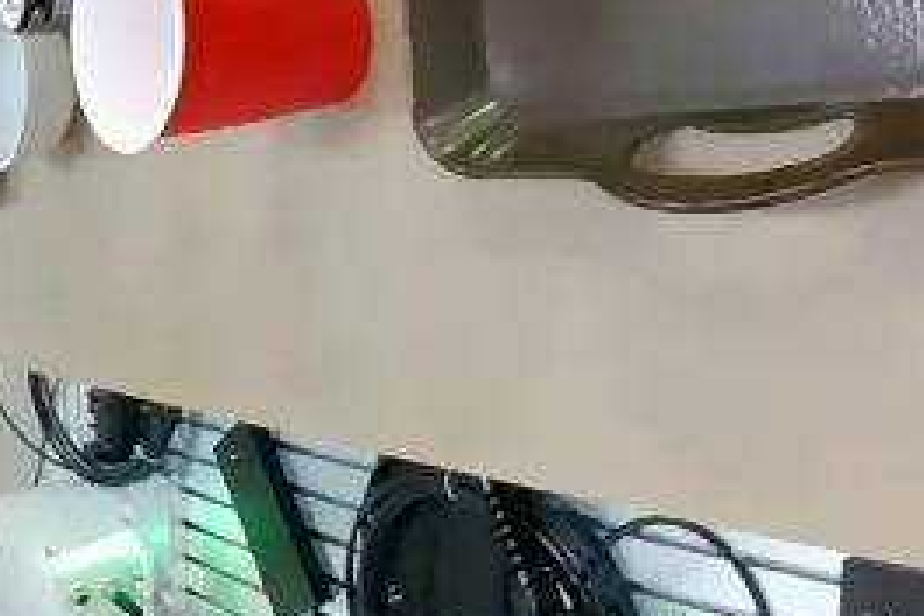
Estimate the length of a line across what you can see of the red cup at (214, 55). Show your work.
True size ≈ 13.0 cm
Edges: (76, 24), (360, 88)
Size in pixels = √((360 - 76)² + (88 - 24)²) = 291 px
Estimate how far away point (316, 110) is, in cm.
59.2
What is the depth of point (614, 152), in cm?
42.7
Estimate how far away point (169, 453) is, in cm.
106.0
